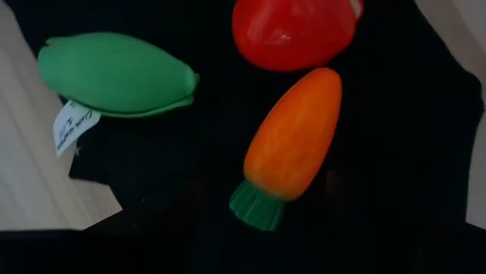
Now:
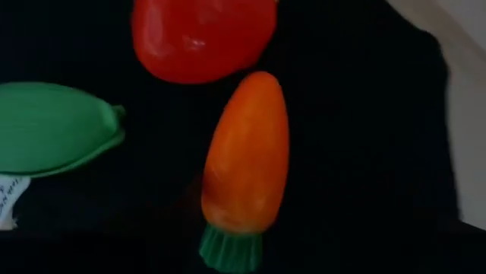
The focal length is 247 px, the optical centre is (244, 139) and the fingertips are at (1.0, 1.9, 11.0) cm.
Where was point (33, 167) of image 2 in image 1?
[107, 106]
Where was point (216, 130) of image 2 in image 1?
[274, 108]
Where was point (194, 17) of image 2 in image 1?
[290, 15]
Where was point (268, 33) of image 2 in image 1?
[345, 42]
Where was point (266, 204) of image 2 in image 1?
[301, 176]
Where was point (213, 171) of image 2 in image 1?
[263, 140]
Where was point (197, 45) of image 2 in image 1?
[284, 38]
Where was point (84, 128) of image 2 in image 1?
[163, 85]
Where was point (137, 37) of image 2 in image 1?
[239, 20]
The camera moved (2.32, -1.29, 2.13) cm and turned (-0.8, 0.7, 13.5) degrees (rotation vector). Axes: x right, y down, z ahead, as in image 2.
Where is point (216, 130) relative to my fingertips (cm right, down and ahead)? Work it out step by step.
In image 1: (274, 108)
Lens distortion: small
Without the rotation = (274, 108) rotated by (0.8, -0.7, -13.5) degrees = (263, 99)
Disparity in x = 263 − 216 = 47 px
Pixels from centre = 263 − 244 = 19 px
Depth = (focal length × move right − pixels from centre × move ahead) / disparity = (247 × 2.32 − 19 × 2.13) / 47 = (573.04 − 40.47) / 47 = 532.57 / 47 = 11.3 cm
Right of the camera = (x − centre x) × depth / focal length = (216 − 244) × 11.3 / 247 = -1.3 cm
Down from the camera = (y − centre y) × depth / focal length = (130 − 139) × 11.3 / 247 = -0.4 cm
Offset = (right, down, depth) − fingertips = (-1.3, -0.4, 11.3) − (1.0, 1.9, 11.0) = (-2.3, -2.3, 0.3) cm
Would closing now pinch that exact spot? no
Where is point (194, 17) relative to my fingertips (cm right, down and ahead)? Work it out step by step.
In image 1: (290, 15)
Lens distortion: small
Without the rotation = (290, 15) rotated by (0.8, -0.7, -13.5) degrees = (256, 4)
Disparity in x = 256 − 194 = 62 px
Pixels from centre = 256 − 244 = 12 px
Depth = (focal length × move right − pixels from centre × move ahead) / disparity = (247 × 2.32 − 12 × 2.13) / 62 = (573.04 − 25.56) / 62 = 547.48 / 62 = 8.8 cm
Right of the camera = (x − centre x) × depth / focal length = (194 − 244) × 8.8 / 247 = -1.8 cm
Down from the camera = (y − centre y) × depth / focal length = (17 − 139) × 8.8 / 247 = -4.3 cm
Offset = (right, down, depth) − fingertips = (-1.8, -4.3, 8.8) − (1.0, 1.9, 11.0) = (-2.8, -6.2, -2.2) cm
Would closing now pinch that exact spot? no
